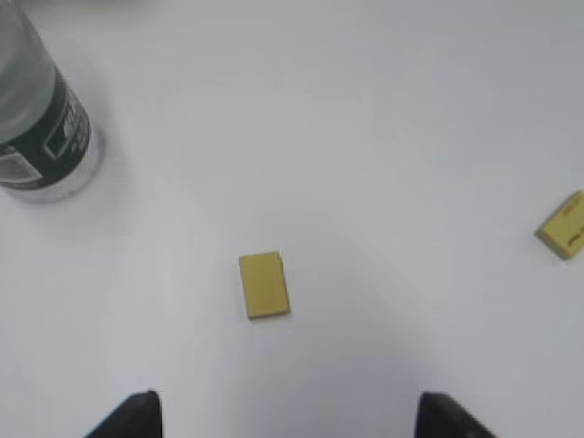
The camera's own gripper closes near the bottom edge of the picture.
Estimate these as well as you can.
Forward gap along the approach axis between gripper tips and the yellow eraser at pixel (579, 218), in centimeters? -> 20.6
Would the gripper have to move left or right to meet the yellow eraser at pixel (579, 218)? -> right
